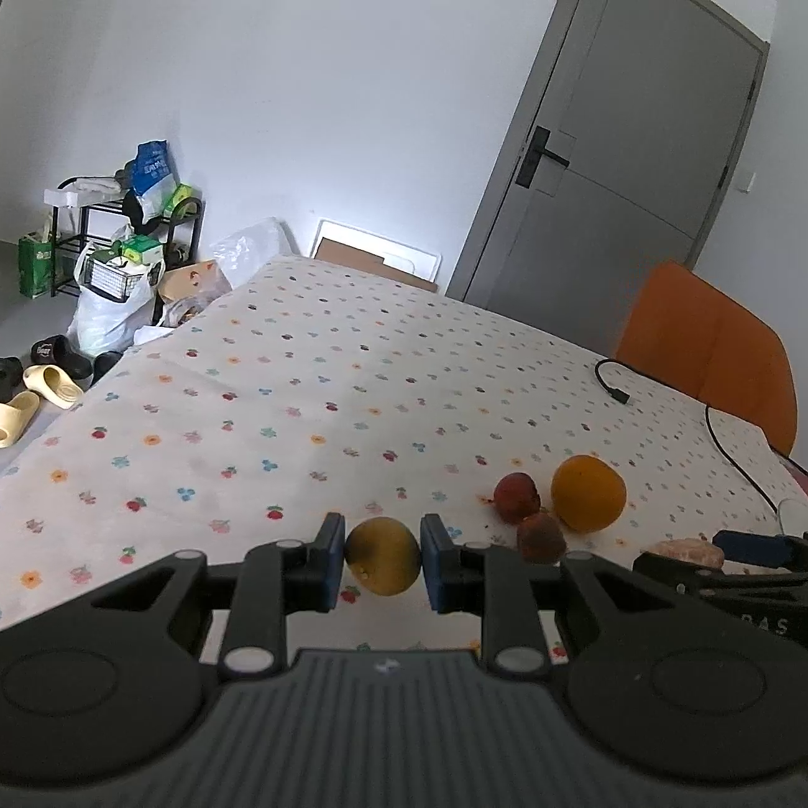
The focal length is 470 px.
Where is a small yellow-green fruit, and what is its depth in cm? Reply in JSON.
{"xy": [381, 548], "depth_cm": 13.3}
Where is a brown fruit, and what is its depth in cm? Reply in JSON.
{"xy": [516, 495], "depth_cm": 21.4}
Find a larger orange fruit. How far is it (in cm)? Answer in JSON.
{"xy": [588, 489], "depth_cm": 21.9}
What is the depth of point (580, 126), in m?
1.281
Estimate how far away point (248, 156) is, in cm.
145.2
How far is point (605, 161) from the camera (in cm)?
133.2
